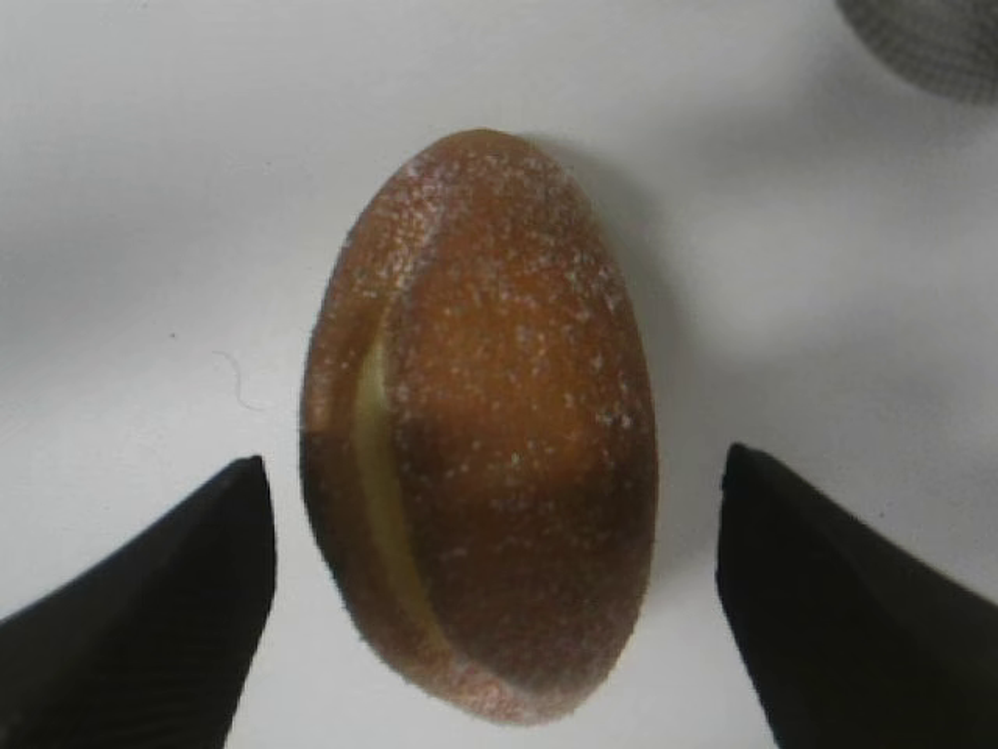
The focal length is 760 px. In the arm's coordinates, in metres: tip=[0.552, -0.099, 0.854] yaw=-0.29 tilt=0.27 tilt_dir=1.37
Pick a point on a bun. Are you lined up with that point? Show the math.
Bun: pixel (485, 423)
Going straight down, the gripper lands at: (495, 506)
Gap right in the picture ≈ -0.001 m
Gap up in the picture ≈ 0.015 m
Picture right, in the arm's axes = (cos(yaw), sin(yaw)) = (cos(-0.29), sin(-0.29)) = (0.958, -0.286)
Picture up, in the arm's axes = (-sin(yaw), cos(yaw)) = (0.286, 0.958)
Move = gap right · picture right + gap up · picture up = -0.001 · (0.958, -0.286) + 0.015 · (0.286, 0.958) = (0.003, 0.015) m
New position = tip + move = (0.552, -0.099) + (0.003, 0.015) = (0.555, -0.084) m
Length of the move = √(0.003² + 0.015²) = 0.015 m
Lined up (within 0.02 m)? 0.015 < 0.02, so yes
